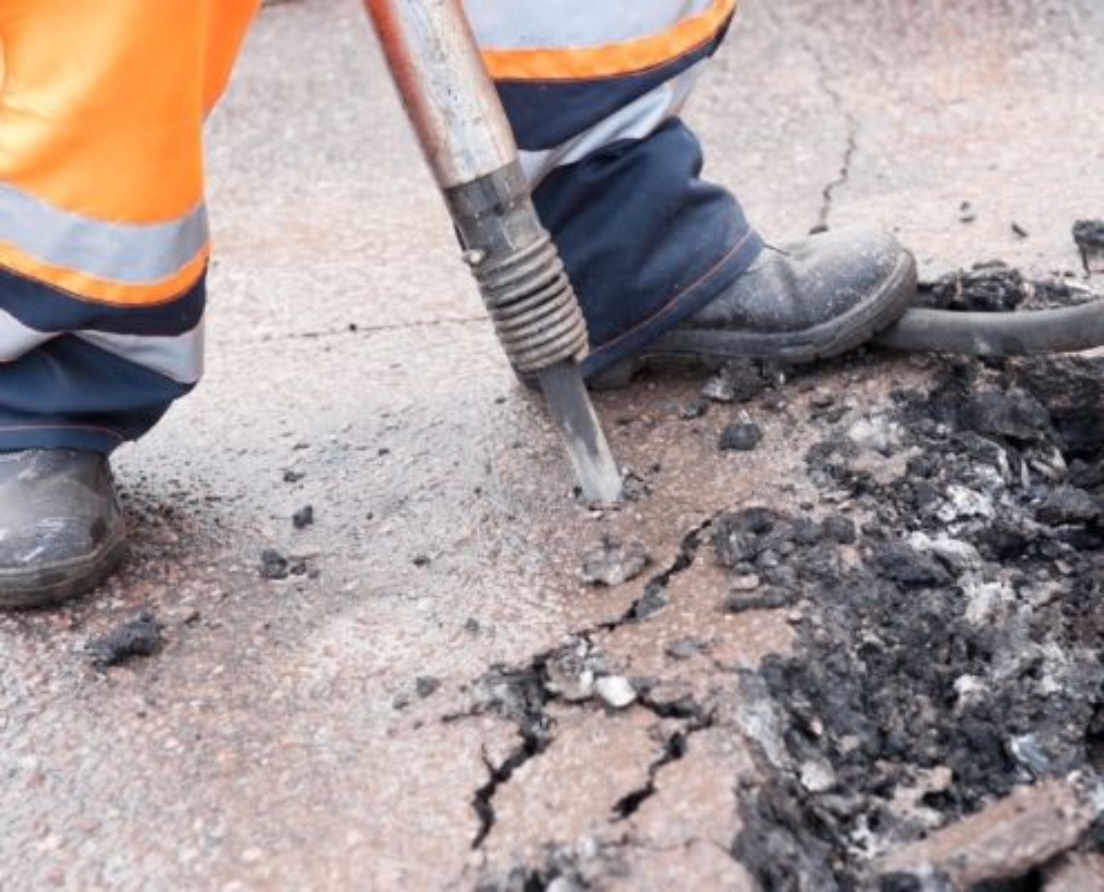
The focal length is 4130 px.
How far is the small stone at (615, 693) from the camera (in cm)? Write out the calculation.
Edge pixels: (593, 691), (636, 691)
Actual span ≈ 3.2 cm
Span in pixels = 636 − 593 = 43 px
Depth = focal length × actual span ÷ span in pixels = 4130 × 3.2 ÷ 43 = 307.3 cm
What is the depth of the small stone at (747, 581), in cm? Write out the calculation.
Edge pixels: (730, 586), (760, 580)
Actual span ≈ 2.3 cm
Span in pixels = √((760 − 730)² + (586 − 580)²) = 31 px
Depth = focal length × actual span ÷ span in pixels = 4130 × 2.3 ÷ 31 = 306.4 cm
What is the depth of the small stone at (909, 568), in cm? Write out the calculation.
Edge pixels: (876, 553), (949, 581)
Actual span ≈ 6.0 cm
Span in pixels = √((949 − 876)² + (581 − 553)²) = 78 px
Depth = focal length × actual span ÷ span in pixels = 4130 × 6.0 ÷ 78 = 317.7 cm
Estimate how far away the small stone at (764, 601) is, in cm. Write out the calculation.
Edge pixels: (722, 604), (795, 596)
Actual span ≈ 5.5 cm
Span in pixels = √((795 − 722)² + (604 − 596)²) = 73 px
Depth = focal length × actual span ÷ span in pixels = 4130 × 5.5 ÷ 73 = 311.2 cm
